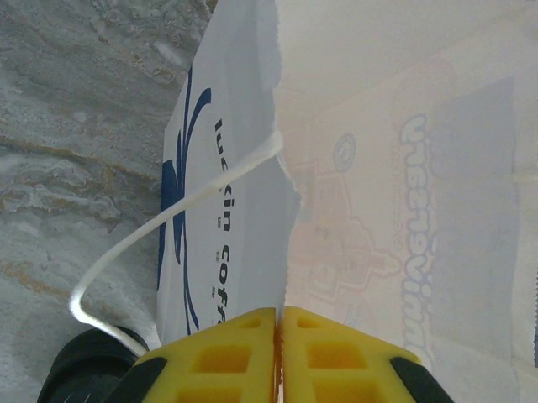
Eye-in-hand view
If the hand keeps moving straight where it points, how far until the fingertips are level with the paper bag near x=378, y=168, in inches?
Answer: 3.6
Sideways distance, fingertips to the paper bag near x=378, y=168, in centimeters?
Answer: 5.1 right
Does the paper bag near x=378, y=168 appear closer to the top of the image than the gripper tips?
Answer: yes
